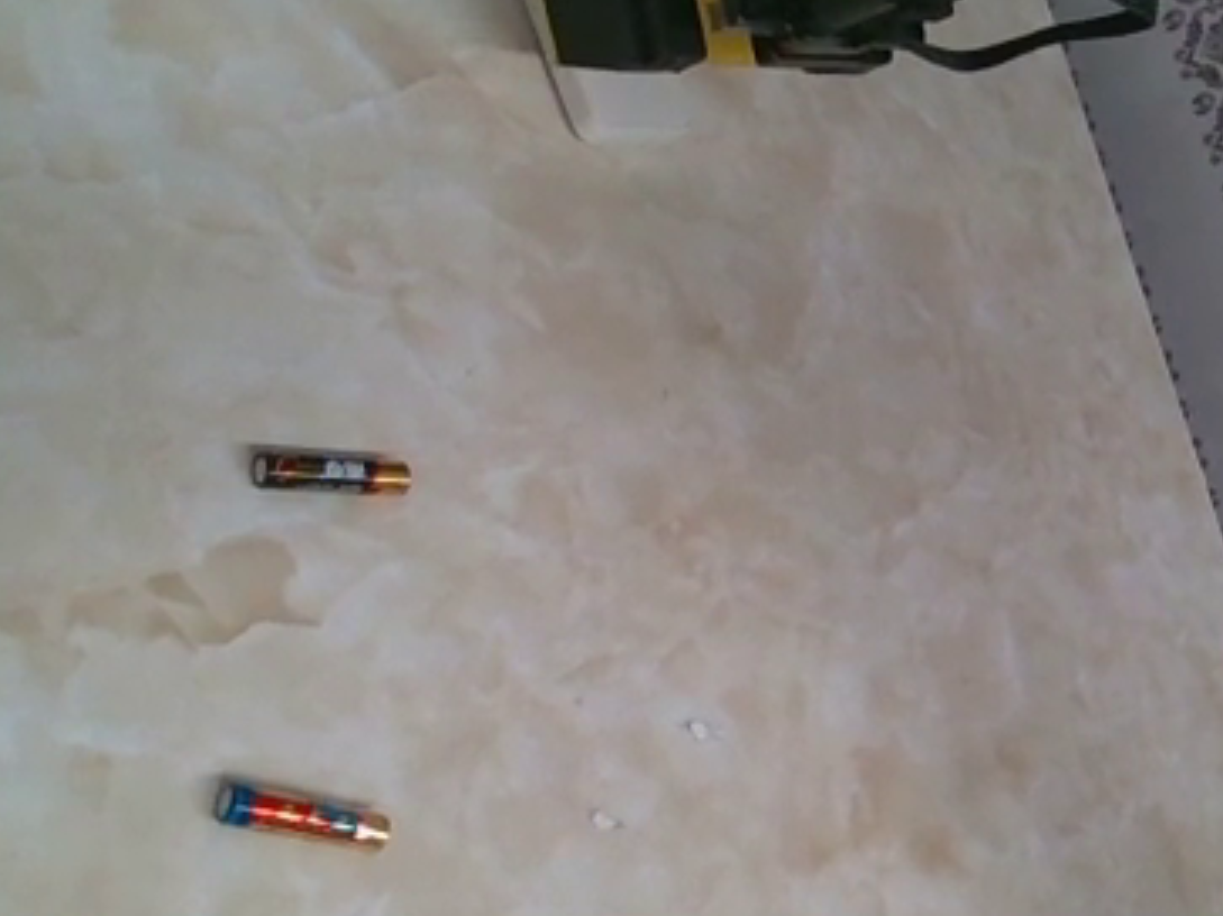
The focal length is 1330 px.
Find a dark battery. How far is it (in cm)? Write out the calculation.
Pixel: (277, 473)
Endpoints: (250, 468), (408, 475)
Span in pixels = √((408 − 250)² + (475 − 468)²) = 158 px
Real span ≈ 4.4 cm
Depth = focal length × real span ÷ span in pixels = 1330 × 4.4 ÷ 158 = 37.0 cm
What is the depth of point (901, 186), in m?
0.629
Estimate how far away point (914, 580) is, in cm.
54.3
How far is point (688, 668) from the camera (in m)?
0.441
